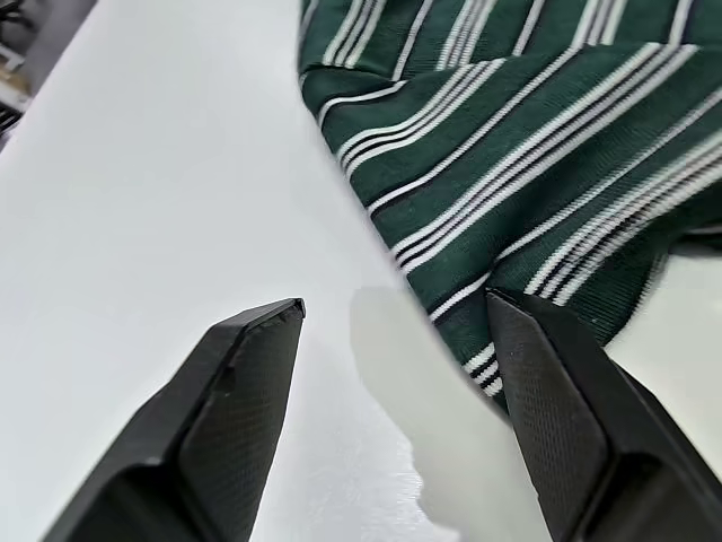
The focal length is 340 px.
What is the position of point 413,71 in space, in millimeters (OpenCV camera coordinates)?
(17, -90, 142)

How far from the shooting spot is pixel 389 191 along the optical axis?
127 millimetres

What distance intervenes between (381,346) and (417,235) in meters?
0.04

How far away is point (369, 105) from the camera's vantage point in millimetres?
143

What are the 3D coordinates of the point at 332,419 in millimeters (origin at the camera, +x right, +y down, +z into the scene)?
(-14, 44, 115)

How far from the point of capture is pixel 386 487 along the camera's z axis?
0.337ft

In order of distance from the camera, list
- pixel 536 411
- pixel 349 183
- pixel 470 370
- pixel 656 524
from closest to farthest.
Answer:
pixel 656 524
pixel 536 411
pixel 470 370
pixel 349 183

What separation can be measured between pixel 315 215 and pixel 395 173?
0.128 ft

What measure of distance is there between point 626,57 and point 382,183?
8.1cm

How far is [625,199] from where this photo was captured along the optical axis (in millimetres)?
89

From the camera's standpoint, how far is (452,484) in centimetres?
9.6

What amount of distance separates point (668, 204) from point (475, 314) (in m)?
0.05

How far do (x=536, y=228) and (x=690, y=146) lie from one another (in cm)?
4.0

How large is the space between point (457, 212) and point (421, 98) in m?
0.06

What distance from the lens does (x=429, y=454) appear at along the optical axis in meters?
0.10

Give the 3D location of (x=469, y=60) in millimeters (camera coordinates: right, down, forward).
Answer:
(37, -88, 131)

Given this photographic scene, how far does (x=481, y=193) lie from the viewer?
0.358ft

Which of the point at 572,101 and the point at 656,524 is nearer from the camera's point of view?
the point at 656,524

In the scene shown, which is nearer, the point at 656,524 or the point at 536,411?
the point at 656,524

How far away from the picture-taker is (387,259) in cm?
12.8

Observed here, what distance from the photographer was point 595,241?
91 millimetres

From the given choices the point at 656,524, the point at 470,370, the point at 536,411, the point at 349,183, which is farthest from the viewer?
the point at 349,183
